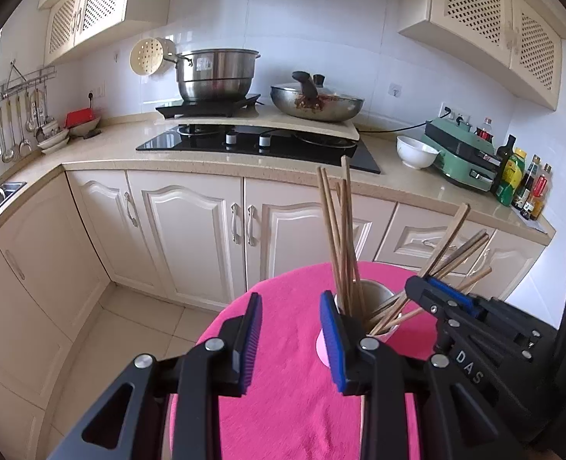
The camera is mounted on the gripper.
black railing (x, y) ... No black railing in this image
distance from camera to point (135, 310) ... 1030 mm
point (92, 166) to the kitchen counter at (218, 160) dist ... 513 mm
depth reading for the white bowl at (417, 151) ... 636 mm
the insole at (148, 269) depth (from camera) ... Not in the image
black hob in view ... Yes
